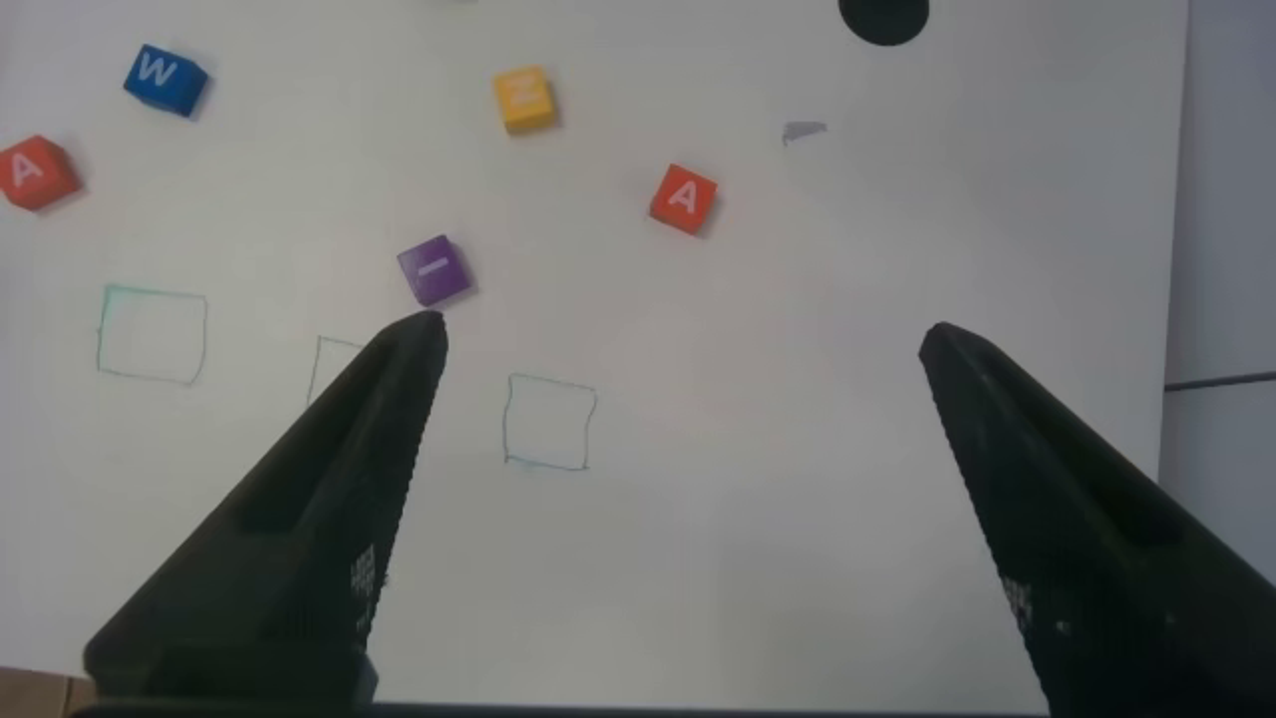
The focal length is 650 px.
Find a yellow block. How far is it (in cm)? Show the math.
Location: (525, 98)
Opposite edges: (517, 71), (533, 128)
Size in pixels = √((533 − 517)² + (128 − 71)²) = 59 px
Actual size ≈ 3.4 cm
Depth = focal length × actual size / size in pixels = 650 × 3.4 / 59 = 37.5 cm
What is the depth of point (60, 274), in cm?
36.3
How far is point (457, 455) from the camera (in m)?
0.363
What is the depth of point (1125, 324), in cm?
39.3
